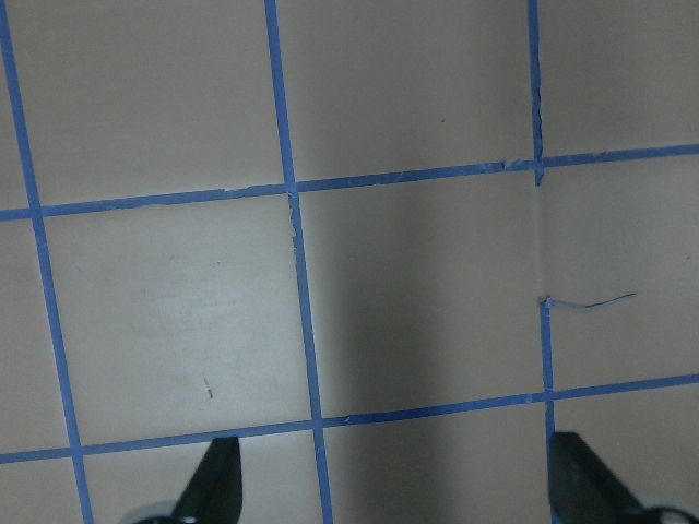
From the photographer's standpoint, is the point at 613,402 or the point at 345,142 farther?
the point at 613,402

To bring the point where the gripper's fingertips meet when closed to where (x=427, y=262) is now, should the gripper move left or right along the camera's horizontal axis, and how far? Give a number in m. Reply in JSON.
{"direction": "right", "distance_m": 0.062}

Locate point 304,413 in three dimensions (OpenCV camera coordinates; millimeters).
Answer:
(-49, 152, 515)

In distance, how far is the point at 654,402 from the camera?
535mm

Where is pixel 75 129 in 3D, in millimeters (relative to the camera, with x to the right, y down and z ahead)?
(-256, -125, 469)

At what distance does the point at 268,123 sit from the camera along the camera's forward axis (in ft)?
1.567

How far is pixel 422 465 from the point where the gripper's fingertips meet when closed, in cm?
40.4

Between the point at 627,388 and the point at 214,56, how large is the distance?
530 millimetres

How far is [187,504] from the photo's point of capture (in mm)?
111

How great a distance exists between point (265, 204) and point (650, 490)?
511 millimetres

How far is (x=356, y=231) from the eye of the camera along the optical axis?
1.624 ft

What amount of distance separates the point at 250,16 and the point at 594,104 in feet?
1.109

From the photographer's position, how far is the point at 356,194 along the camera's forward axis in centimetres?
49.1

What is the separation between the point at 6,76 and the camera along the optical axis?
0.460 metres

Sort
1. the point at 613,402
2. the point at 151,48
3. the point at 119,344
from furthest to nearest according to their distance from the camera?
the point at 613,402 > the point at 119,344 > the point at 151,48

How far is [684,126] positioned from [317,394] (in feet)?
1.487

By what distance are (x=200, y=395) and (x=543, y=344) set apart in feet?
1.154

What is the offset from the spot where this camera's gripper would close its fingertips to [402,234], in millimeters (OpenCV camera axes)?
(37, -87, 338)

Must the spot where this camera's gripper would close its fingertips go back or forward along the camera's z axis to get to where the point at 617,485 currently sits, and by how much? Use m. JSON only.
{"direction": "back", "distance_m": 0.045}

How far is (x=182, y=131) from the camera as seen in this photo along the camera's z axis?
0.474 m

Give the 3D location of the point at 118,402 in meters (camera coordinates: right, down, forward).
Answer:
(-0.232, 0.137, 0.503)

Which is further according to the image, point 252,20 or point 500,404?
point 500,404

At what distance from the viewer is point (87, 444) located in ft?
1.662

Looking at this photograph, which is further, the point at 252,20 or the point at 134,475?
the point at 134,475

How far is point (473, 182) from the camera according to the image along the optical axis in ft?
1.625

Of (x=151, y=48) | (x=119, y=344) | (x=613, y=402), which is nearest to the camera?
(x=151, y=48)

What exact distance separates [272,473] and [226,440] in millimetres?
417
